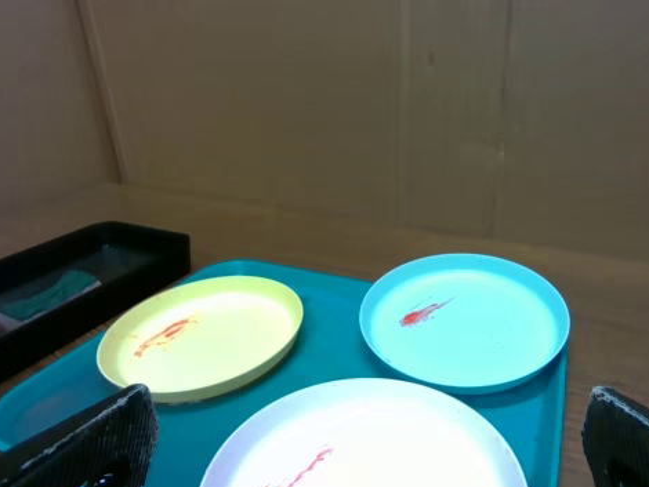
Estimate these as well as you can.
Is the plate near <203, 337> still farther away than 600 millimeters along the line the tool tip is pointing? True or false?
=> false
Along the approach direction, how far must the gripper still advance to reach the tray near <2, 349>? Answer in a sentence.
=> The forward offset of the tray near <2, 349> from the gripper's fingertips along the tool axis is 245 millimeters.
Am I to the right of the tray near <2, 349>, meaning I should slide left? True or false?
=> true
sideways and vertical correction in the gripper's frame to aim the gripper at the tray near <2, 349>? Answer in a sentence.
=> To line the gripper up with the tray near <2, 349> in its own frame, it should move 325 millimeters to the left and 175 millimeters down.
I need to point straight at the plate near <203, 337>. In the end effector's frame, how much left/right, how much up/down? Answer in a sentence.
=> The in-plane displacement from the gripper axis to the plate near <203, 337> amounts to 163 millimeters to the left and 193 millimeters down.
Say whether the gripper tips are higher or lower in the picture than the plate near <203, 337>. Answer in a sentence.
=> In the picture, the gripper tips appear lower than the plate near <203, 337>.
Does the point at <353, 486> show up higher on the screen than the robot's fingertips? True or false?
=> False.
